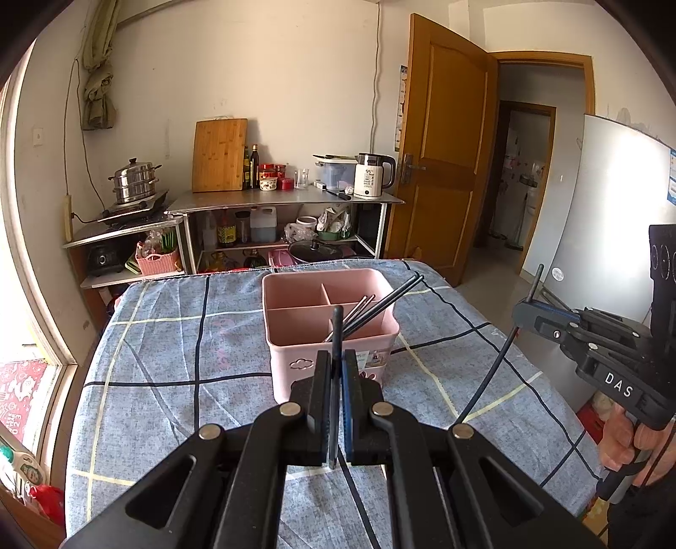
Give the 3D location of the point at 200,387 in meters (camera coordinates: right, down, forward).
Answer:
(-0.181, 0.132, 0.303)

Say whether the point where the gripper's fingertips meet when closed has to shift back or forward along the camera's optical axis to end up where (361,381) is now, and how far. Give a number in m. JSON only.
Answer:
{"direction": "back", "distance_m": 0.035}

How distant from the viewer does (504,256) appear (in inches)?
112.70

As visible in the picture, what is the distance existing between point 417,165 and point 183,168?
135.9 cm

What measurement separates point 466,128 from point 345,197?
3.275 ft

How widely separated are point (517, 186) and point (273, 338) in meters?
3.997

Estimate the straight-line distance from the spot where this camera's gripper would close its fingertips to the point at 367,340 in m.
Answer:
0.145

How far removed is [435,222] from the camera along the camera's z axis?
5.222ft

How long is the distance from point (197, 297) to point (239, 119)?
1.216m

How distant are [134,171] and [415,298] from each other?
4.329ft

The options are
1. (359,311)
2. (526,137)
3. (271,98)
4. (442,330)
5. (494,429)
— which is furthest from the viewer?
(526,137)

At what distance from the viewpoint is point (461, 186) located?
1500mm

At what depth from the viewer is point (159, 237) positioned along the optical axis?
103.1 centimetres

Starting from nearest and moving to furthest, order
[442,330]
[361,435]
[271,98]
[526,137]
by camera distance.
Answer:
[361,435]
[442,330]
[271,98]
[526,137]

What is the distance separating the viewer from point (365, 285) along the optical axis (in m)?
0.340

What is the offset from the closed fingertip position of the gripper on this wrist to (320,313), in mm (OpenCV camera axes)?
(-15, -9, 163)

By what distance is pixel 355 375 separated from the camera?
0.097 meters

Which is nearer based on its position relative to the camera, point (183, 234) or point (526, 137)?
point (183, 234)

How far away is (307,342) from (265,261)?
135.5cm

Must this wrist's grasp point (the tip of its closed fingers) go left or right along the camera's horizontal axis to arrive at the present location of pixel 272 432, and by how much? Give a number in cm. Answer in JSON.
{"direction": "left", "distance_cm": 1.8}

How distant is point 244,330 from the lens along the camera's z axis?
404mm

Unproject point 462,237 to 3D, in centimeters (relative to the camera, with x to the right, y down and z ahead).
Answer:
(96.2, -39.6, 174.9)

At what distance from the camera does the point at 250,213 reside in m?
1.403

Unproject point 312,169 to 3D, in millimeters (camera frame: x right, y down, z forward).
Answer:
(-132, -752, 1492)

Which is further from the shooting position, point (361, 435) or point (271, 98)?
point (271, 98)

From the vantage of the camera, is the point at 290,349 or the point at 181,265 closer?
the point at 290,349

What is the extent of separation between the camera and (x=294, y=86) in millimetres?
1176
